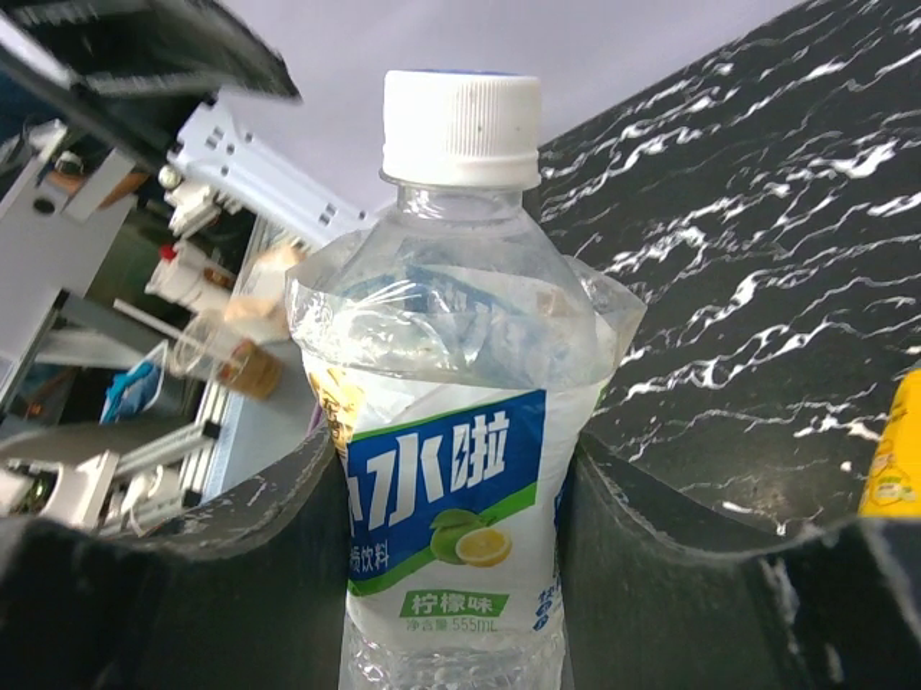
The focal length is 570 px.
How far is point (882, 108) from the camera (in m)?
0.461
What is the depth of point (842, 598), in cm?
3.6
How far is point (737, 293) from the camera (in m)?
0.459
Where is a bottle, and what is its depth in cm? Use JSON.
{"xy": [465, 345], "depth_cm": 9.7}
